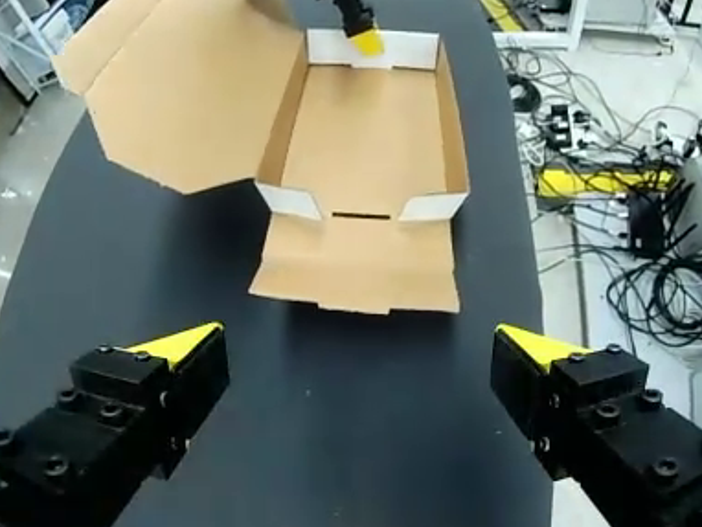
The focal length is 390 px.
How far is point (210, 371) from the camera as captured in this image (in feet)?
0.348

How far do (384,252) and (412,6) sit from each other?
0.416m

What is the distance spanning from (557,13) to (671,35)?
0.665m

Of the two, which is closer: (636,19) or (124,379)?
(124,379)

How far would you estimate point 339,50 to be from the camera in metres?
0.356

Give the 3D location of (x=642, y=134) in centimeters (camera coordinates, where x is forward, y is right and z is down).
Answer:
(112.3, 112.3, -43.8)

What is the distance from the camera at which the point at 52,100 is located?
2.155 m

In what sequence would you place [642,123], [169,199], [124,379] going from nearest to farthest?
[124,379]
[169,199]
[642,123]

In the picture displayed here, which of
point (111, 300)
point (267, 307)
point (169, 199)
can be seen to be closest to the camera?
point (267, 307)

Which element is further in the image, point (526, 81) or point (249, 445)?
point (526, 81)

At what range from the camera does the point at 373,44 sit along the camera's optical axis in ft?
1.107

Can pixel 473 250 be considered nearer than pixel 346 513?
No

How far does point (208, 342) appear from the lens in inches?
4.16

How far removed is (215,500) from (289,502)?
0.067 metres

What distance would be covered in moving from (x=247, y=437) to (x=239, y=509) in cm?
6.7

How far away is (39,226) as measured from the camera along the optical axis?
450 millimetres

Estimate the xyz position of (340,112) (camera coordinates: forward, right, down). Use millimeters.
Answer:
(343, -10, -140)

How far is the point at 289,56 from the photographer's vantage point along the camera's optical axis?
1.047 feet

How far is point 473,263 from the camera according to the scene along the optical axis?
1.027 feet

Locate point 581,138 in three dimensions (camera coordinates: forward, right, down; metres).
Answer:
(1.126, 0.805, -0.403)

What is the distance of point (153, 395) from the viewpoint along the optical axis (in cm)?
7.5

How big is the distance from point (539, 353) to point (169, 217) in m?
0.399

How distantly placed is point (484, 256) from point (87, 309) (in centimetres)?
42.3
